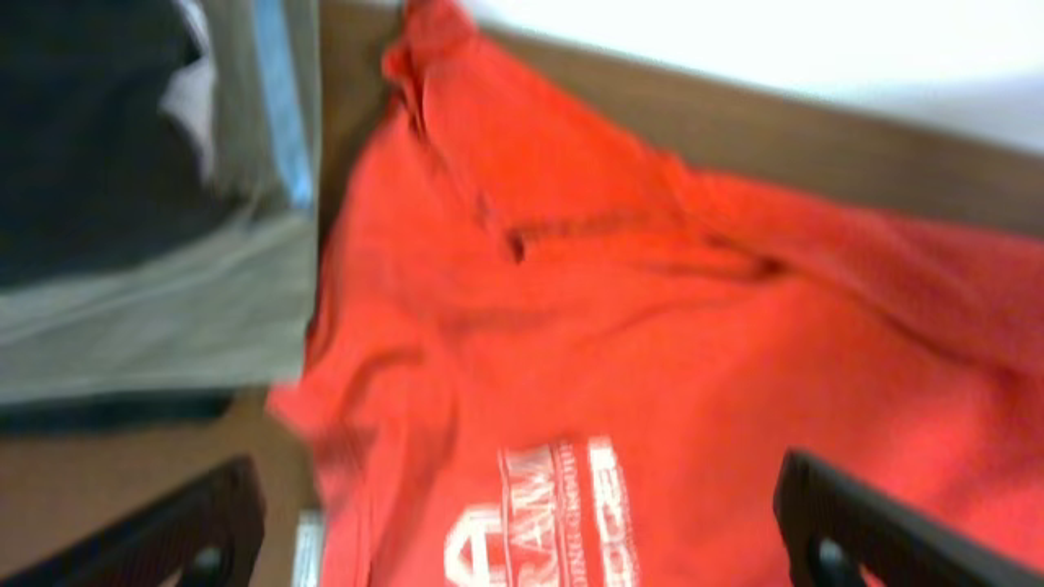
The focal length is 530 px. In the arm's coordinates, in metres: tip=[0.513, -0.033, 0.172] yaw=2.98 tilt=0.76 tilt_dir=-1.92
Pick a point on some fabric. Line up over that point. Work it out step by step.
Fabric: at (614, 320)
Going straight down, the gripper lands at: (456, 463)
Error right in the picture ≈ 0.087 m
Error up in the picture ≈ 0.081 m
Picture right, in the arm's axes = (cos(yaw), sin(yaw)) = (cos(2.98), sin(2.98)) = (-0.987, 0.161)
Picture up, in the arm's axes = (-sin(yaw), cos(yaw)) = (-0.161, -0.987)
Move = error right × picture right + error up × picture up = 0.087 × (-0.987, 0.161) + 0.081 × (-0.161, -0.987) = (-0.099, -0.066) m
Target = tip + move = (0.513, -0.033) + (-0.099, -0.066) = (0.414, -0.099) m
Distance to move = √((-0.099)² + (-0.066)²) = 0.119 m
Lined up before the move (within 0.02 m)? 0.119 ≥ 0.02, so no
